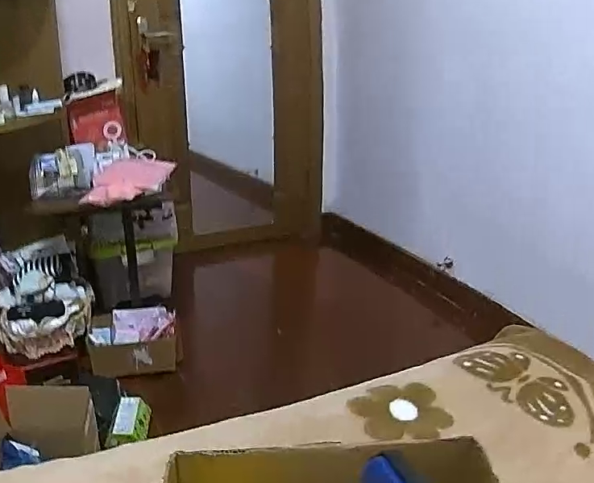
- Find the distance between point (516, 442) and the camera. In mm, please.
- 494 mm from the camera.
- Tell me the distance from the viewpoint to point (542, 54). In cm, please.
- Roughly 132 cm.
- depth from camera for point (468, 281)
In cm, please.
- It's about 176 cm away.
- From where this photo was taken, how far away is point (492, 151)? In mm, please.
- About 1586 mm from the camera.
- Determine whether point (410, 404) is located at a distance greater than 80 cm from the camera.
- no
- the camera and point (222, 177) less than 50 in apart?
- no
